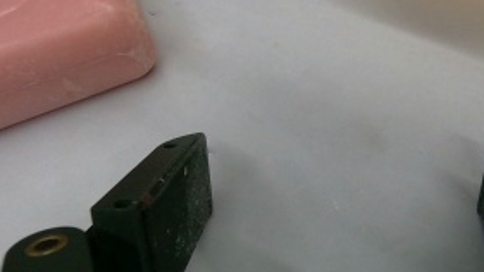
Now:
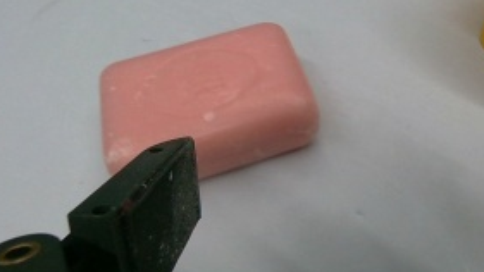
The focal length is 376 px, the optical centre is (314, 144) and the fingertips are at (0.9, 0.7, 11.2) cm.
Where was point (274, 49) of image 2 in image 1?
out of view
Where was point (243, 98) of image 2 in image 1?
[26, 11]
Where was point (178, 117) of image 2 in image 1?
out of view
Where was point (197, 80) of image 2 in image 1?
out of view
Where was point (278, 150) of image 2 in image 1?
[103, 81]
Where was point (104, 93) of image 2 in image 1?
out of view
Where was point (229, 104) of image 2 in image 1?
[5, 18]
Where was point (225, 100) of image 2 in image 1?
out of view
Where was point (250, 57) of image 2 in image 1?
out of view
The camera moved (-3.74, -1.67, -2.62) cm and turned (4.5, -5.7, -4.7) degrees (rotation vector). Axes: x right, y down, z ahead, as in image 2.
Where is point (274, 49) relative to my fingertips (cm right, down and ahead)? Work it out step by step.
In image 1: out of view, so can't triangulate
Estimated depth ≈ 14.5 cm
Right of the camera = (x - centre x) · depth / focal length = (274 - 314) · 14.5 / 376 = -1.5 cm
Down from the camera = (y - centre y) · depth / focal length = (49 - 144) · 14.5 / 376 = -3.7 cm
Offset = (right, down, depth) - fingertips = (-1.5, -3.7, 14.5) - (0.9, 0.7, 11.2) = (-2.4, -4.4, 3.3) cm
Between the fingers? no
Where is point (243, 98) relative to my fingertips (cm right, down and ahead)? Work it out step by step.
In image 1: (26, 11)
Lens distortion: small
Corrected for the turn = (26, 11) rotated by (-4.5, 5.7, 4.7) degrees = (97, 31)
Parallax in x = 97 - 243 = -146 px
Pixels from centre = 97 - 314 = -217 px
Depth = (focal length · move right - pixels from centre · move ahead) / parallax = (376 · (-3.74) - (-217) · (-2.62)) / (-146) = (-1406.24 - 568.54) / (-146) = -1974.78 / (-146) = 13.5 cm
Right of the camera = (x - centre x) · depth / focal length = (243 - 314) · 13.5 / 376 = -2.5 cm
Down from the camera = (y - centre y) · depth / focal length = (98 - 144) · 13.5 / 376 = -1.7 cm
Offset = (right, down, depth) - fingertips = (-2.5, -1.7, 13.5) - (0.9, 0.7, 11.2) = (-3.4, -2.4, 2.3) cm
Between the fingers? no
